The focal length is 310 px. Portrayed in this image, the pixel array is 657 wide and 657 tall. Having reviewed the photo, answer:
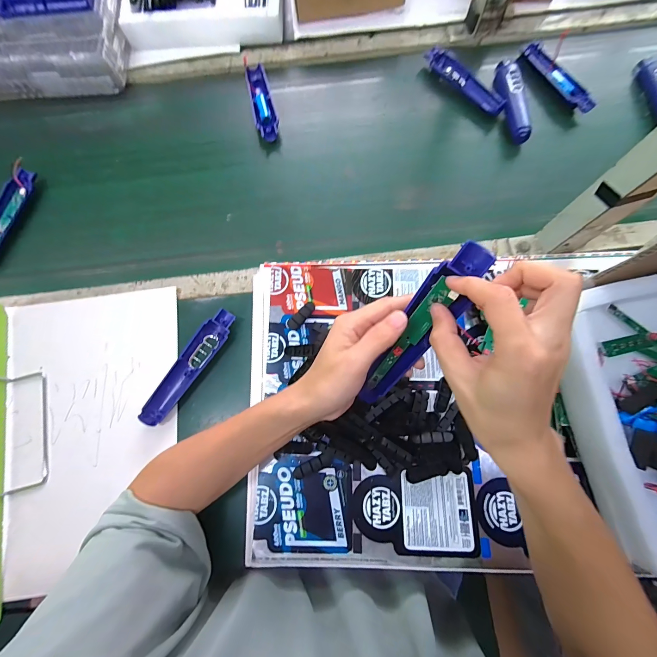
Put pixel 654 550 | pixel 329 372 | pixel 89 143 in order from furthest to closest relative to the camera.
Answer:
pixel 89 143, pixel 654 550, pixel 329 372

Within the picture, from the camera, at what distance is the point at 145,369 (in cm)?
43.0

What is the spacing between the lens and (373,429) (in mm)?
363

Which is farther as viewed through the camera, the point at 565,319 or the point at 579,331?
the point at 579,331

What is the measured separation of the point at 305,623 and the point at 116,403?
13.54 inches

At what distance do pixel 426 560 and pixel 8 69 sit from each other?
0.973 metres

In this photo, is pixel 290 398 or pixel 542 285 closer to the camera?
pixel 542 285

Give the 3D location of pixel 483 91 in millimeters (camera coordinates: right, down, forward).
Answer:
(267, -408, 538)

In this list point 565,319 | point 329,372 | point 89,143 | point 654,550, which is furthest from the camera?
point 89,143

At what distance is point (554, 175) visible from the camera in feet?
1.667

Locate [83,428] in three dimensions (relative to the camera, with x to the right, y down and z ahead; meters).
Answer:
(-0.325, 0.133, 0.414)

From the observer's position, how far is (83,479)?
399 millimetres

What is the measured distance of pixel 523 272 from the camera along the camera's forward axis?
20.7 centimetres

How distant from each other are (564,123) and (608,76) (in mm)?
132

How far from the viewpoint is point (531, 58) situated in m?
0.556

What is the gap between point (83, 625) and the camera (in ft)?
0.718

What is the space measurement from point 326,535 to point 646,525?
323 mm

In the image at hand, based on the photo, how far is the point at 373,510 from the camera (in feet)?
1.214

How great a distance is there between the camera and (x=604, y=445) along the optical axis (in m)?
0.327

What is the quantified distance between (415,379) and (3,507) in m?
0.535

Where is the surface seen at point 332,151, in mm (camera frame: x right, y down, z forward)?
(8, -305, 539)

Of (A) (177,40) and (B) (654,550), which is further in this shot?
(A) (177,40)

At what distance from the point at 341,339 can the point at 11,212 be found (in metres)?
0.587
